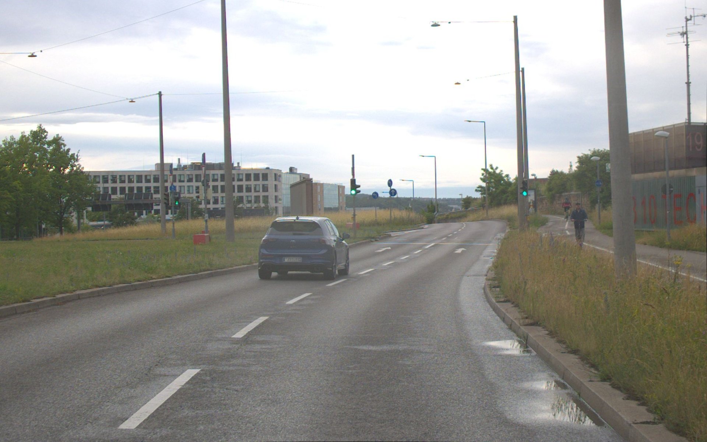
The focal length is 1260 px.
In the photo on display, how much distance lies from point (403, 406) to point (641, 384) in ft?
5.76

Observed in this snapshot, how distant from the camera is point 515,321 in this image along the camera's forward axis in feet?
52.5

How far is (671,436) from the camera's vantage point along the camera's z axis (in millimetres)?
7460

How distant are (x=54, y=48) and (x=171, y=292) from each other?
4408 millimetres

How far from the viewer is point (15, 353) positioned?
12.4 meters

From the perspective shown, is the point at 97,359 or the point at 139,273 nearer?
the point at 97,359

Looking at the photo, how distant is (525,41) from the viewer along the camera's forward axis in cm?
6832

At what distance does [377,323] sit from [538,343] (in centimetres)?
277

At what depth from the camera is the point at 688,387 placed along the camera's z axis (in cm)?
804

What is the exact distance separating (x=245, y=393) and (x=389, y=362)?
229 centimetres

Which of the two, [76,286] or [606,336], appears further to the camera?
[76,286]

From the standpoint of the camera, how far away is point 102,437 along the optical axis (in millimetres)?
8038

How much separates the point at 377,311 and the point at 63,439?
9731 mm

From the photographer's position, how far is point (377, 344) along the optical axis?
44.2ft

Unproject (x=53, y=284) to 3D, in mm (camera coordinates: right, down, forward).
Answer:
(-4840, 1102, 20507)

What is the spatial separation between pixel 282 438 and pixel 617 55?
16082 millimetres

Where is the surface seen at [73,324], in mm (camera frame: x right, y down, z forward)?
(-3394, 1309, 15408)

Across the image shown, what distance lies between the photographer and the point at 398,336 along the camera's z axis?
14.4m

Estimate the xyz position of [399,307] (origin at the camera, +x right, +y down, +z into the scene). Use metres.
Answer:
(0.71, 1.32, 18.60)

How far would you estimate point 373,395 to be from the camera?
991 centimetres

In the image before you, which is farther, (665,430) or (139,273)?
(139,273)

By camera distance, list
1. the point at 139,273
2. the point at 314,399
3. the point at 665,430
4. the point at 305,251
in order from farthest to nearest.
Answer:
the point at 305,251, the point at 139,273, the point at 314,399, the point at 665,430

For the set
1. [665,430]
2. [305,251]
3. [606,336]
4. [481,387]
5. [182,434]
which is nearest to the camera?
[665,430]
